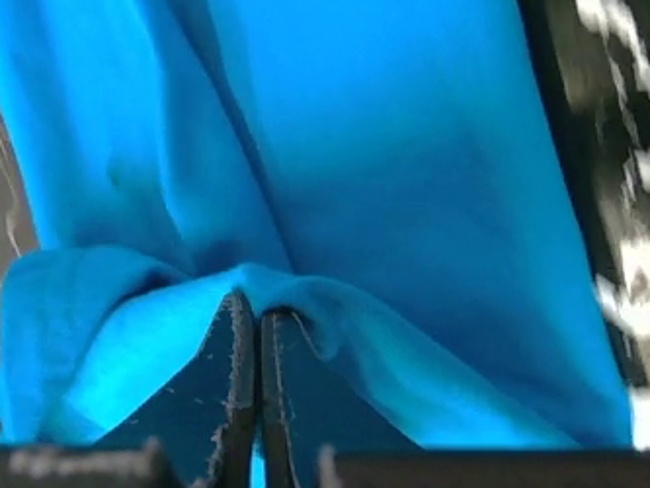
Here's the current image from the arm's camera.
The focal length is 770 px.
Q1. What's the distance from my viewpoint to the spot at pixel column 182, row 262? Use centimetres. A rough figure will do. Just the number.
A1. 22

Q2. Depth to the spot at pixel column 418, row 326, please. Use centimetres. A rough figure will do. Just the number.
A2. 20

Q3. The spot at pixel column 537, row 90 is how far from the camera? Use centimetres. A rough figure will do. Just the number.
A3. 17

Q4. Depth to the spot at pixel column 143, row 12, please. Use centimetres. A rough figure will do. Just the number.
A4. 20

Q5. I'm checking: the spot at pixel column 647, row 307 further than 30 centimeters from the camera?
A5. Nope

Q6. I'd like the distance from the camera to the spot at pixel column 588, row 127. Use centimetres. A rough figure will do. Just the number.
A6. 17

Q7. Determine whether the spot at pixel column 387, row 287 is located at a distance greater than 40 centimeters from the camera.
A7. Nope

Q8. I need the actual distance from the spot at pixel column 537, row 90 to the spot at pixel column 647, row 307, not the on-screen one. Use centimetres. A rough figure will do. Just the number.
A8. 5

